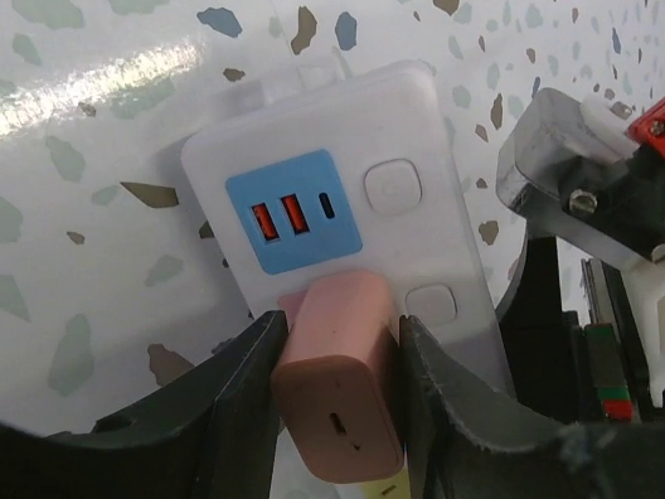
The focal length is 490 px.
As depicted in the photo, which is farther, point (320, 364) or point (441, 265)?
point (441, 265)

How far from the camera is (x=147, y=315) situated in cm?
16.5

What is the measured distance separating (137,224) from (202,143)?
36 millimetres

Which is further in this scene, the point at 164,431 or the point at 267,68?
the point at 267,68

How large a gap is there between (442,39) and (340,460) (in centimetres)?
20.3

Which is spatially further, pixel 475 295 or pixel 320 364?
pixel 475 295

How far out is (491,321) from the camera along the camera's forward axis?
0.16 metres

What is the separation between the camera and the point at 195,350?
6.95 inches

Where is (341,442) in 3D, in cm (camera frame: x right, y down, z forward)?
(0.3, 4.9, 12.5)

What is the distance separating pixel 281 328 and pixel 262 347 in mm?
18

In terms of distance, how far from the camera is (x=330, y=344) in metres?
0.12

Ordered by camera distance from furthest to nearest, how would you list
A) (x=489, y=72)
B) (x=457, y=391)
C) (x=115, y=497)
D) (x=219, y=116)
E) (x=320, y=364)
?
1. (x=489, y=72)
2. (x=219, y=116)
3. (x=320, y=364)
4. (x=457, y=391)
5. (x=115, y=497)

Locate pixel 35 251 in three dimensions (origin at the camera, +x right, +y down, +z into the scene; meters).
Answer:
(-0.084, 0.000, 0.145)

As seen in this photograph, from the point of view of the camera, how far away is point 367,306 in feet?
0.45

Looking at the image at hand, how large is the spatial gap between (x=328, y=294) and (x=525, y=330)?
92 millimetres

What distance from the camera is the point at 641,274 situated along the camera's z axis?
0.14 meters

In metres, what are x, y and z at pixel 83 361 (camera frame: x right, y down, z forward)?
(-0.076, 0.034, 0.155)

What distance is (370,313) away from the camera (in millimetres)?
134

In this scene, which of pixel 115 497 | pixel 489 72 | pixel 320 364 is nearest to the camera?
pixel 115 497

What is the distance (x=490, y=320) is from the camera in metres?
0.16

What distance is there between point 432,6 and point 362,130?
135 millimetres

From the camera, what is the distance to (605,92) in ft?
1.17

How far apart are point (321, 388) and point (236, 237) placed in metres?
0.06
